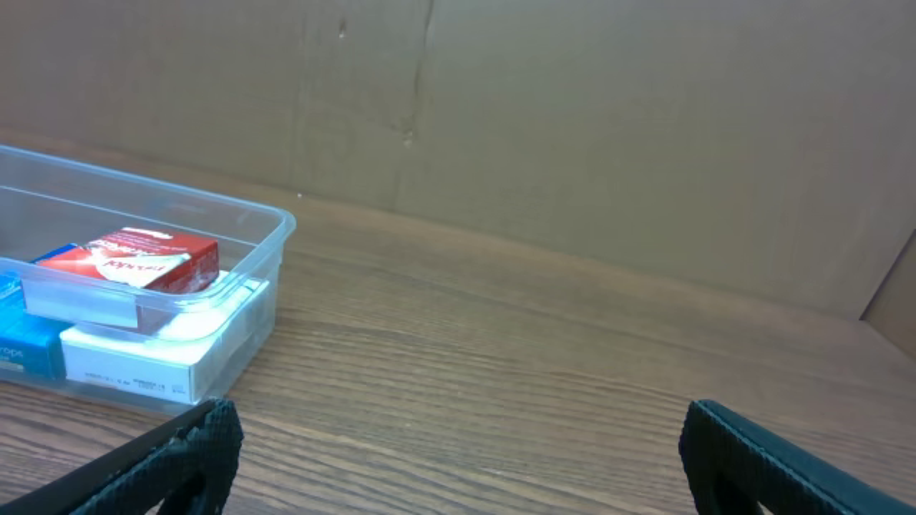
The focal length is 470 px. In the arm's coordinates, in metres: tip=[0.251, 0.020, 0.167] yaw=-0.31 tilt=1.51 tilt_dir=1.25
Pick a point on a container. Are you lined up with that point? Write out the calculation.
Container: pixel (72, 200)
Where the gripper would land if it went straight down: below the image
Error right in the image ≈ -0.289 m
Error up in the image ≈ 0.276 m
Image right, in the arm's axes = (cos(yaw), sin(yaw)) = (cos(-0.31), sin(-0.31)) = (0.952, -0.305)
Image up, in the arm's axes = (-sin(yaw), cos(yaw)) = (0.305, 0.952)
Move = error right × image right + error up × image up = -0.289 × (0.952, -0.305) + 0.276 × (0.305, 0.952) = (-0.191, 0.351) m
Goal = tip + move = (0.251, 0.020) + (-0.191, 0.351) = (0.060, 0.371) m
Distance to move = √((-0.191)² + 0.351²) = 0.400 m
Lined up (within 0.02 m)? 0.400 ≥ 0.02, so no
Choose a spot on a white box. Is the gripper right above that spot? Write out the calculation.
White box: pixel (166, 366)
Where the gripper would land if it went straight down: below the image
Error right in the image ≈ -0.145 m
Error up in the image ≈ 0.141 m
Image right, in the arm's axes = (cos(yaw), sin(yaw)) = (cos(-0.31), sin(-0.31)) = (0.952, -0.305)
Image up, in the arm's axes = (-sin(yaw), cos(yaw)) = (0.305, 0.952)
Move = error right × image right + error up × image up = -0.145 × (0.952, -0.305) + 0.141 × (0.305, 0.952) = (-0.095, 0.178) m
Goal = tip + move = (0.251, 0.020) + (-0.095, 0.178) = (0.156, 0.198) m
Distance to move = √((-0.095)² + 0.178²) = 0.202 m
Lined up (within 0.02 m)? 0.202 ≥ 0.02, so no
